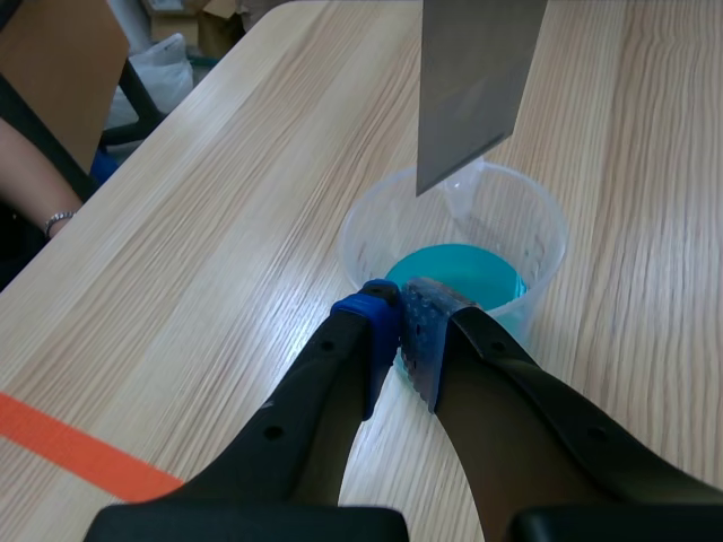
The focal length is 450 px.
Question: For this photo, is pixel x=607, y=93 or the forearm at x=34, y=181 closer to the camera?
Answer: Pixel x=607, y=93

Question: Is pixel x=290, y=321 or pixel x=123, y=169 the nearer one?
Answer: Pixel x=290, y=321

Question: What's the distance from my viewpoint to pixel x=23, y=391?
Answer: About 0.280 meters

Question: From this vantage point, how far off is pixel x=697, y=353?
Answer: About 0.227 meters

Question: Can you estimate how far pixel x=442, y=232 is from the forearm at x=34, y=181?
Answer: About 0.561 meters

Question: What's the straight distance from pixel x=697, y=353 over to pixel x=290, y=321?
Answer: About 0.224 meters

